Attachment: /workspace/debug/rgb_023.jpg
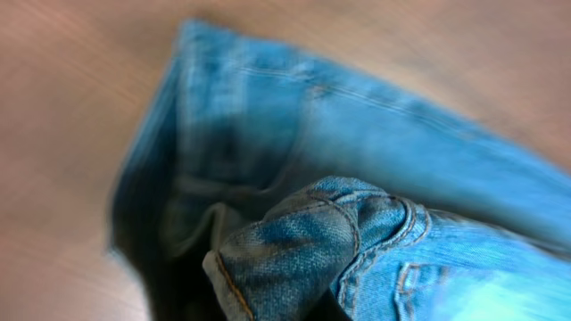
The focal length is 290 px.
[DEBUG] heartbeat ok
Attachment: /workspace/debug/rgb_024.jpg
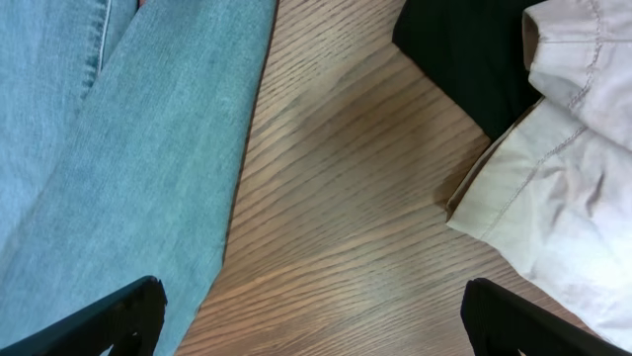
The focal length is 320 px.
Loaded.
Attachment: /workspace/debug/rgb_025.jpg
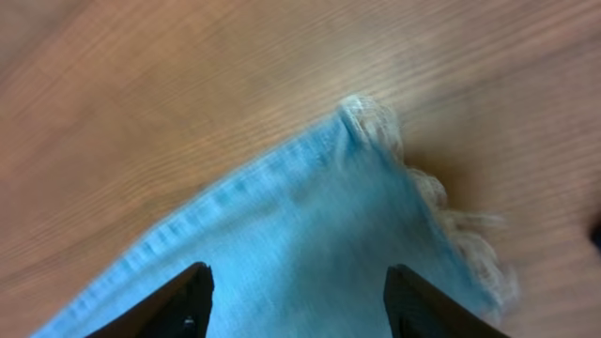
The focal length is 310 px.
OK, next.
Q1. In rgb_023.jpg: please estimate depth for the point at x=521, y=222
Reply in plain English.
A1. The point at x=521, y=222 sits 0.268 meters from the camera.

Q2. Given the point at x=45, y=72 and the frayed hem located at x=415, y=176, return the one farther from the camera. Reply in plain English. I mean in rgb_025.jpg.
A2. Checking the point at x=45, y=72 against the frayed hem located at x=415, y=176, the farther from the camera turns out to be the point at x=45, y=72.

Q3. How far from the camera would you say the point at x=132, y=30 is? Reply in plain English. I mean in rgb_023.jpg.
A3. The point at x=132, y=30 has a depth from the camera of 0.217 meters.

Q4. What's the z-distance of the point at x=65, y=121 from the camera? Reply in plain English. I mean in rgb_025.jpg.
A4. The camera is separated from the point at x=65, y=121 by 0.240 meters.

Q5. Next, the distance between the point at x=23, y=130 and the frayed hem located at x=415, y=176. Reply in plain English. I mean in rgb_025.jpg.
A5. As the crow flies, the point at x=23, y=130 to the frayed hem located at x=415, y=176 is 0.312 meters.

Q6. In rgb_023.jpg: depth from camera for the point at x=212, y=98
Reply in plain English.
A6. Judging by eye, the point at x=212, y=98 is 0.228 meters from the camera.

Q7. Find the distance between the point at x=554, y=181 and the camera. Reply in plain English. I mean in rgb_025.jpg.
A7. The point at x=554, y=181 sits 0.142 meters from the camera.

